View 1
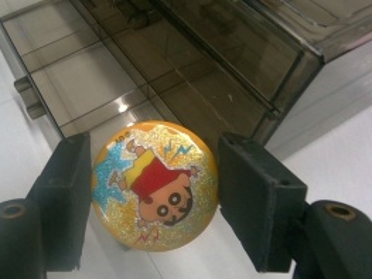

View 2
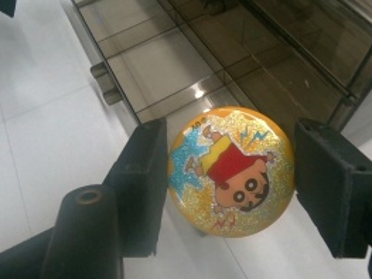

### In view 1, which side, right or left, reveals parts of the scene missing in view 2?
right

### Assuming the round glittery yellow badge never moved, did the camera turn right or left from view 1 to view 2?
left

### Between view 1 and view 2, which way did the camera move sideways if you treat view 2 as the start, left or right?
right

